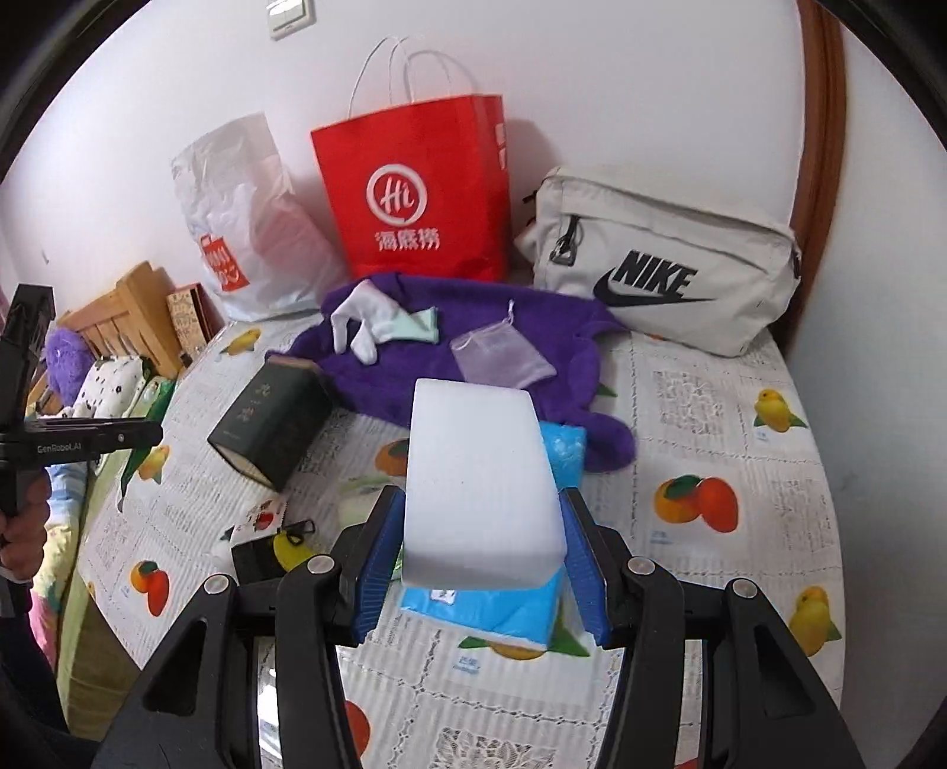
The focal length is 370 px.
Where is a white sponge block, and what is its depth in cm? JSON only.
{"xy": [481, 508], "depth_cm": 11.2}
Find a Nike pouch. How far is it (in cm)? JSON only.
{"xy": [698, 271], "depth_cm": 33.4}
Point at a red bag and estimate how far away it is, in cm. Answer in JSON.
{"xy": [415, 177], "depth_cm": 37.3}
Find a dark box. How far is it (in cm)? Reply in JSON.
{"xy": [264, 433], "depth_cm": 28.2}
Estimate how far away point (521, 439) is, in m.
0.133
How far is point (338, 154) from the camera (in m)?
0.365
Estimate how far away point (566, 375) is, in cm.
36.3
